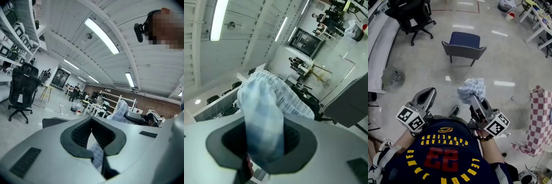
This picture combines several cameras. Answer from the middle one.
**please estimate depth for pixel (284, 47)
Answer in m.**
Close to 4.798 meters.

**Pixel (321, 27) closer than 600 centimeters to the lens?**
Yes

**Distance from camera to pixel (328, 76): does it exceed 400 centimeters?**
No

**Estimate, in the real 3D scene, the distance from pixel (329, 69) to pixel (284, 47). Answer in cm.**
Approximately 326.6 centimeters.

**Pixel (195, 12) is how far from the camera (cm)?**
Maybe 55.0 centimeters.

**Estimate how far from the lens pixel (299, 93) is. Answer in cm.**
Its depth is about 127.7 centimeters.

